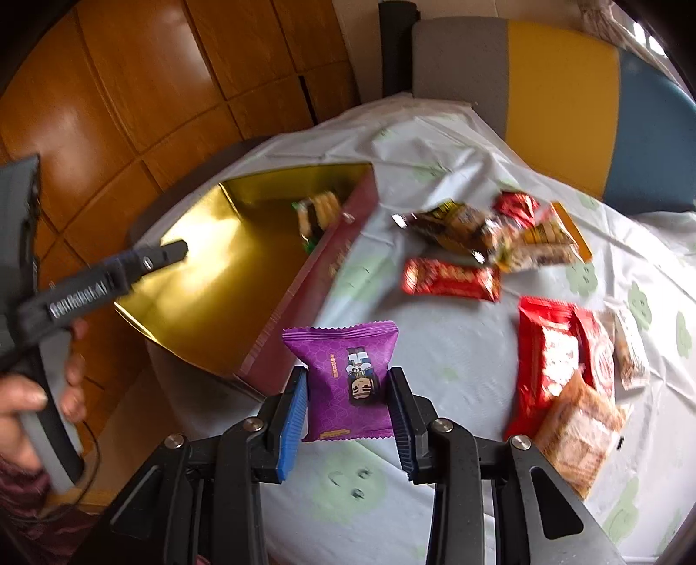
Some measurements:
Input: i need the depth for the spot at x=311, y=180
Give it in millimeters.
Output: 331
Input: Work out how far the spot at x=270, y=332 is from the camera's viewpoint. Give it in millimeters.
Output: 162
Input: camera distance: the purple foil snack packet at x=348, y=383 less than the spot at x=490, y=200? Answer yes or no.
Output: Yes.
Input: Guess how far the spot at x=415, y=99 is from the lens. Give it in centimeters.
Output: 67.6
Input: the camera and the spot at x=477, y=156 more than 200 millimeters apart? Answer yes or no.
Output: Yes.
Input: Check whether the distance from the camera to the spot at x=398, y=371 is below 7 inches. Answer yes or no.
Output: Yes.
